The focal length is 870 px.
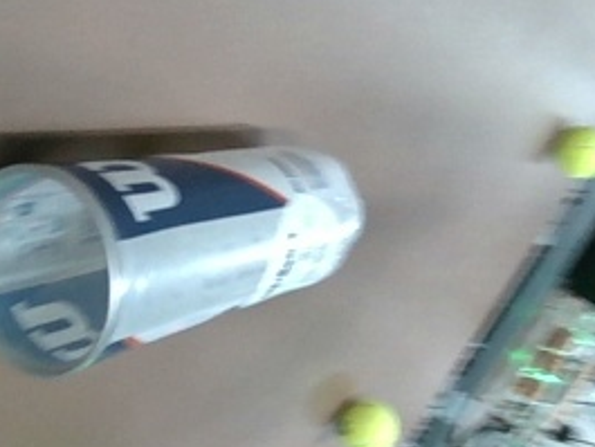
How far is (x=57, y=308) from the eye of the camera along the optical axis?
32.7 cm

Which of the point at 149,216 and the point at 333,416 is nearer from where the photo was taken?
the point at 149,216

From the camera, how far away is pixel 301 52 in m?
0.458

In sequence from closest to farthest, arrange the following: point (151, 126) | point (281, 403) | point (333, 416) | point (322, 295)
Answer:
1. point (151, 126)
2. point (322, 295)
3. point (281, 403)
4. point (333, 416)

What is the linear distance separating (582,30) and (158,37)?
2.252 ft

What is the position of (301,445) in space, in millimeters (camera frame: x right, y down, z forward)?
(4, 246, 950)

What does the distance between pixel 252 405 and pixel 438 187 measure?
0.266 metres

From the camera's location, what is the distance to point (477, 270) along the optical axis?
121.0 cm

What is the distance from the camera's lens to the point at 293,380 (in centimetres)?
78.1

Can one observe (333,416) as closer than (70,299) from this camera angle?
No

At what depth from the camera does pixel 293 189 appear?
401 millimetres

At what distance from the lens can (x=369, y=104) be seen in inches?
22.48

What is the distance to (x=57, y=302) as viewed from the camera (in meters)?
0.328

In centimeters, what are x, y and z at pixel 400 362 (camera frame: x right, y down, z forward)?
(13.4, 18.3, 113.9)

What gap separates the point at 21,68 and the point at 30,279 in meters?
0.081

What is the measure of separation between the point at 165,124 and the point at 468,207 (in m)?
0.622

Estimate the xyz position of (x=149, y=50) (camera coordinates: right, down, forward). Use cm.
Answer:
(-6.0, -6.9, 35.2)

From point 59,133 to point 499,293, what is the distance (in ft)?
4.101

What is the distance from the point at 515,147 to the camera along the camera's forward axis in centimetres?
97.8

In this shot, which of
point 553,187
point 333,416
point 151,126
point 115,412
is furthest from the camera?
point 553,187

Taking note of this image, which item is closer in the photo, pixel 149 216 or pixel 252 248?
pixel 149 216

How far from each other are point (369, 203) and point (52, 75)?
0.396 meters

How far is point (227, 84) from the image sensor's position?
415 mm
